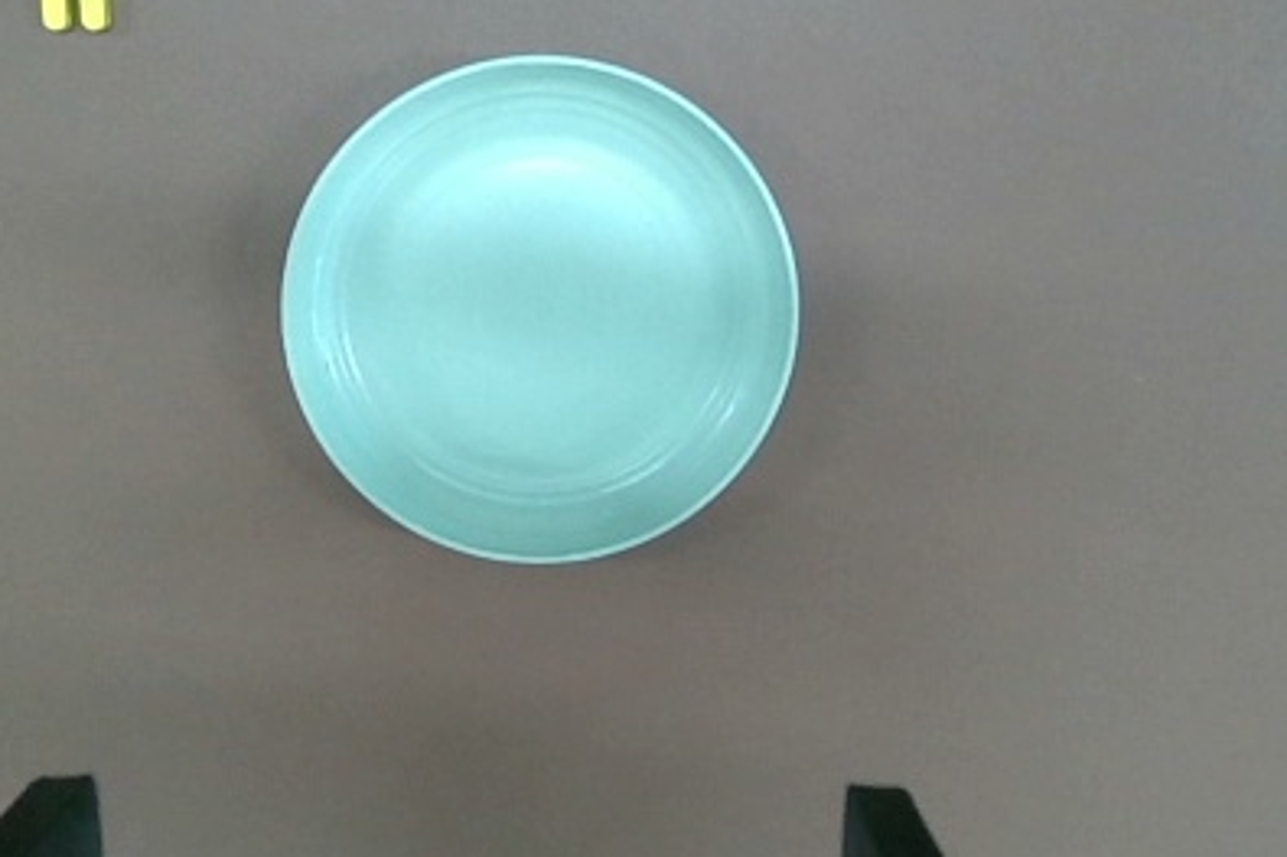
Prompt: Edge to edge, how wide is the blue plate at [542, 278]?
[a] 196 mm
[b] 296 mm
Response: a

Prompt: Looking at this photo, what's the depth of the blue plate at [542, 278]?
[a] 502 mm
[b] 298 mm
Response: a

